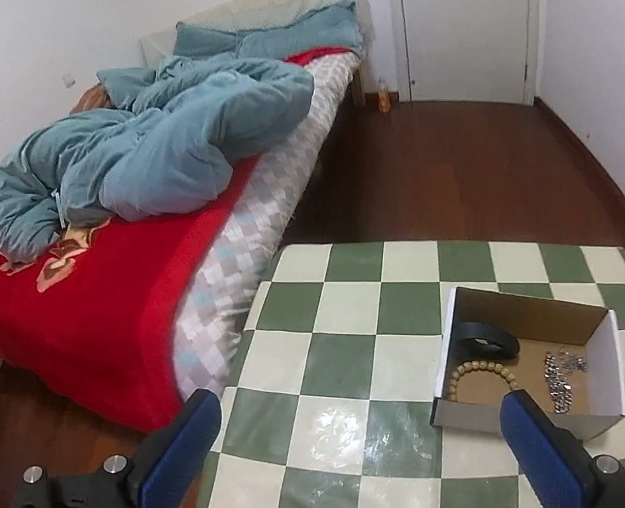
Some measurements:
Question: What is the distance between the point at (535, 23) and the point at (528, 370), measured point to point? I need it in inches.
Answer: 88.7 in

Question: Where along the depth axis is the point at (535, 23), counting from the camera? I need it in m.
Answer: 1.422 m

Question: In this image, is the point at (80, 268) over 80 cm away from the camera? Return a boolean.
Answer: false

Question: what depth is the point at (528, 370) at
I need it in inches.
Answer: 11.5 in

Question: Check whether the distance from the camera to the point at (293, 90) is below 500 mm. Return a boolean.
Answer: false

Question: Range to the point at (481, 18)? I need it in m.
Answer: 1.537 m

